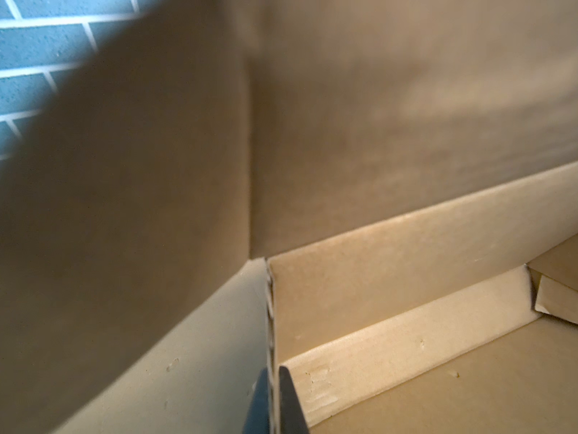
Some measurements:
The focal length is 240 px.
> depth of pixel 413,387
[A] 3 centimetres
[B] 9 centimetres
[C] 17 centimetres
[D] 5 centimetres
C
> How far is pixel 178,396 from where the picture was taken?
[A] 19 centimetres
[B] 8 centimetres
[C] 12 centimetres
A
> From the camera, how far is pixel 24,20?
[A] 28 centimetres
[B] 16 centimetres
A
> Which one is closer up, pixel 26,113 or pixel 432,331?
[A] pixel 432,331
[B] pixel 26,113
A
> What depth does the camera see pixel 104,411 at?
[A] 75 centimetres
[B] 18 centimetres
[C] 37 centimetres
B
